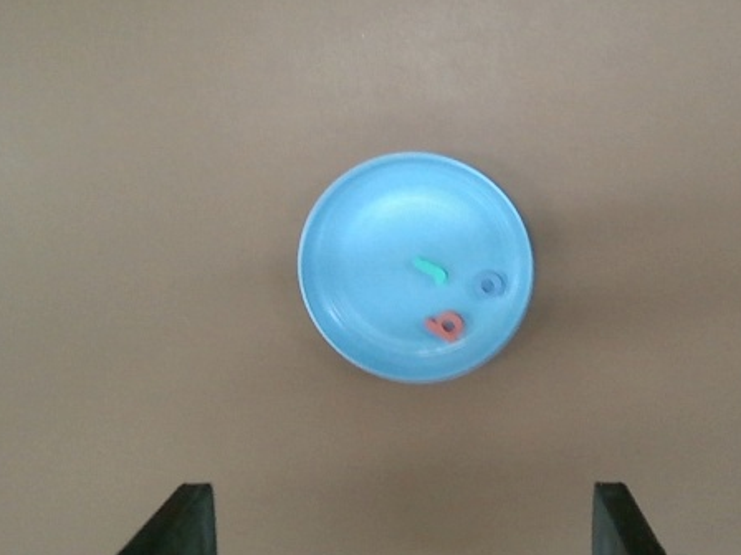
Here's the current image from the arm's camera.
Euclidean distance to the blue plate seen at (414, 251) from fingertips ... 399mm
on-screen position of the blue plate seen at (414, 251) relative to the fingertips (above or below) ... above
